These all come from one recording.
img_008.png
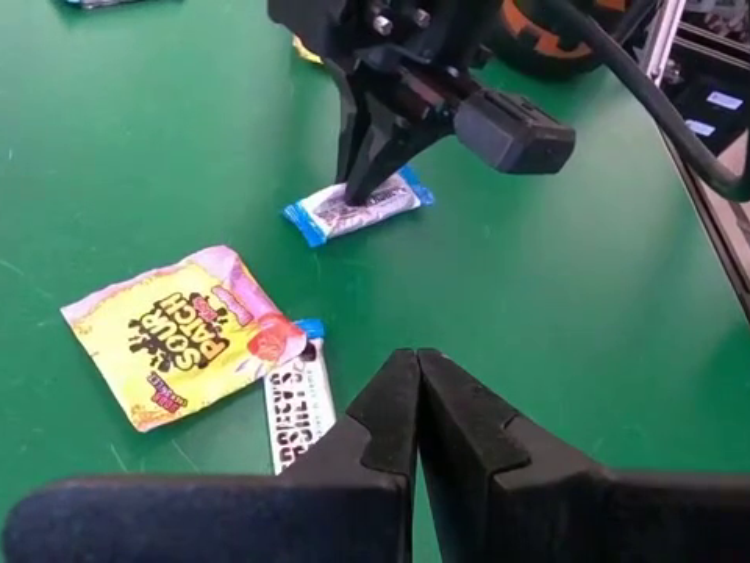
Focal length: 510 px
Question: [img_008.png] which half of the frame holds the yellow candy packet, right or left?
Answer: Left.

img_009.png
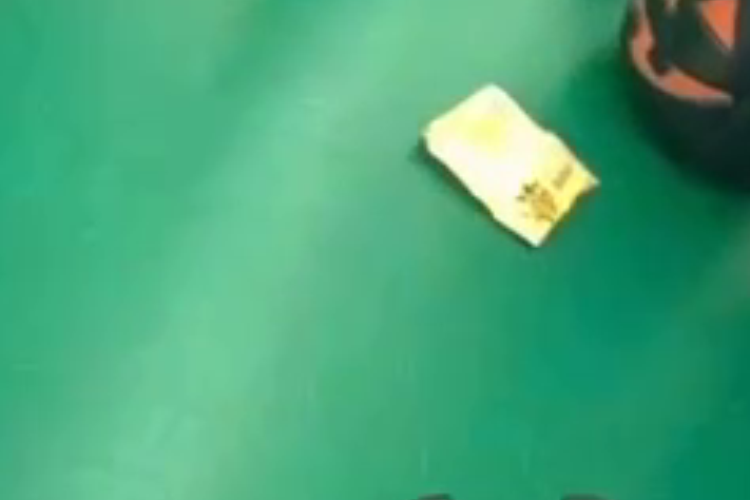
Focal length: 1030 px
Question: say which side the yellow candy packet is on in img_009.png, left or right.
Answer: Right.

